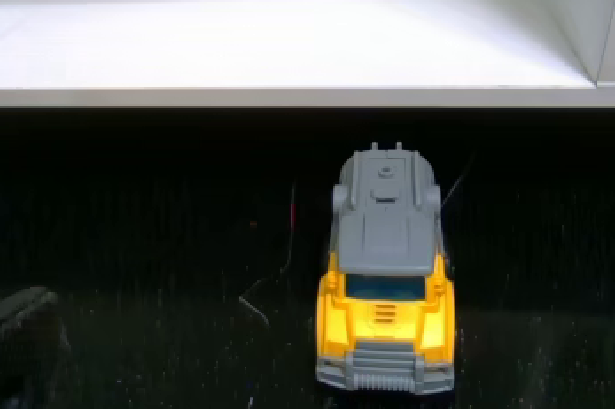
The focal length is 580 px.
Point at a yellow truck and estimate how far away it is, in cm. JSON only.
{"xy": [387, 293], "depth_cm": 23.4}
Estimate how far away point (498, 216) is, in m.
0.349
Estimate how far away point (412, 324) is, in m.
0.227
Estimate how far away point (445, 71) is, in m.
0.304
